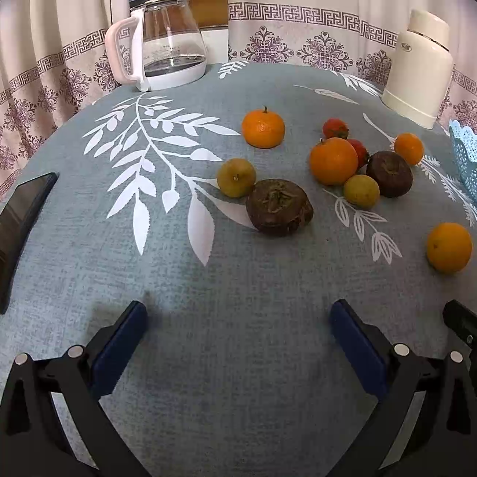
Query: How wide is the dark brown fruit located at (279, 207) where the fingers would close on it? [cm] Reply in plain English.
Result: A grasp on the dark brown fruit located at (279, 207) requires a jaw opening of about 3.8 cm.
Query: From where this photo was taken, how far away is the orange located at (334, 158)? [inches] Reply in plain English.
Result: The orange located at (334, 158) has a depth from the camera of 5.8 in.
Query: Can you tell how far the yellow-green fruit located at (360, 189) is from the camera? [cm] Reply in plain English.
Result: Relative to the camera, the yellow-green fruit located at (360, 189) sits at a depth of 14.2 cm.
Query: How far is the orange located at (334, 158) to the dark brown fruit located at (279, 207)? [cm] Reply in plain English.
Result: The 3D distance between the orange located at (334, 158) and the dark brown fruit located at (279, 207) comes to 6.5 cm.
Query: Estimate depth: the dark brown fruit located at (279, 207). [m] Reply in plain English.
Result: Looking through the camera, the dark brown fruit located at (279, 207) is about 0.127 m away.
